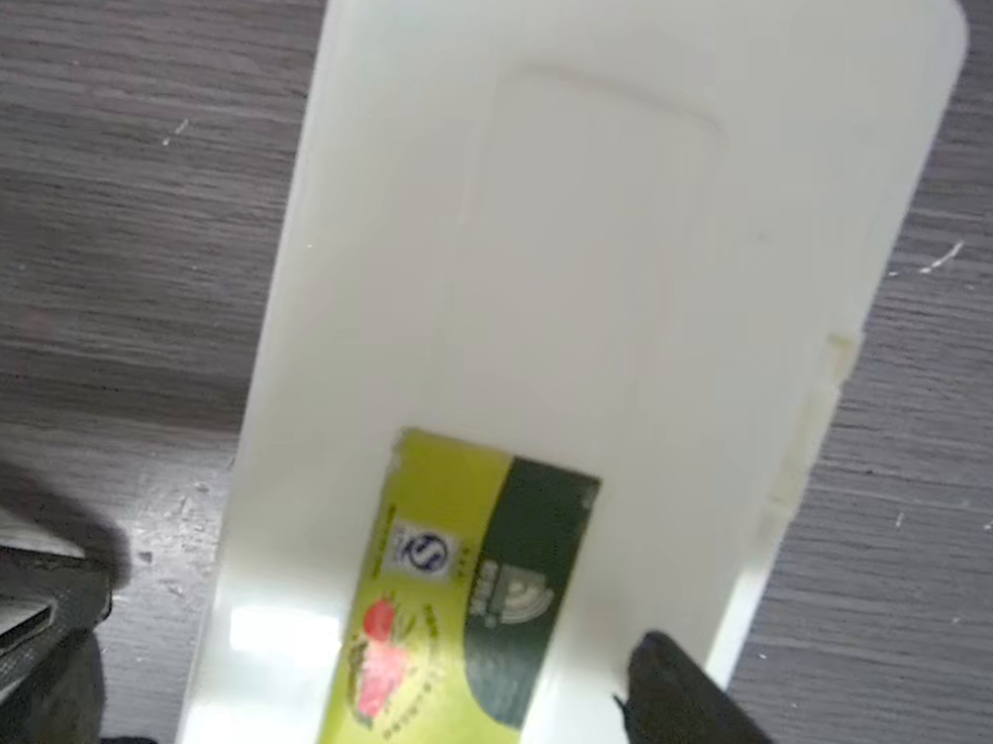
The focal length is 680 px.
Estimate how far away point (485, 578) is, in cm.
10.3
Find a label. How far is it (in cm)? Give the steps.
Pixel: (481, 517)
Edges: (342, 648), (529, 702)
Size in the image = sqrt((529 - 342)**2 + (702 - 648)**2) = 195 px
Actual size ~ 3.0 cm
Distance = focal length * actual size / size in the image = 680 * 3.0 / 195 = 10.5 cm
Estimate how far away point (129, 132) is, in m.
0.180
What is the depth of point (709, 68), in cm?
9.2
